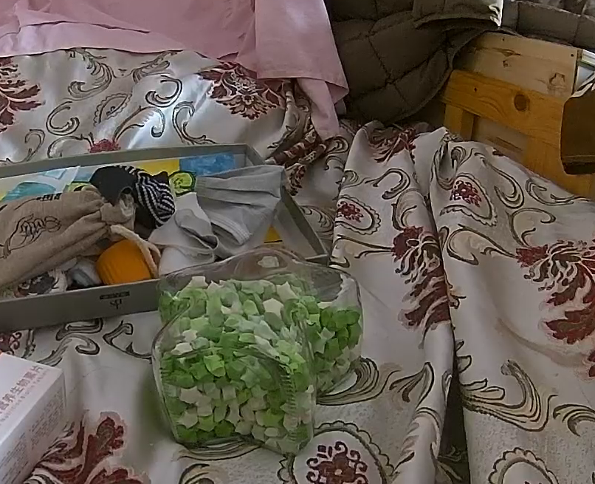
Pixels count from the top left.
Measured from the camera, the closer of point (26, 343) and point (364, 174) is point (26, 343).
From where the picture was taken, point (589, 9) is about 73.5 centimetres away.
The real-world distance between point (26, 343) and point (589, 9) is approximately 90.1 centimetres.
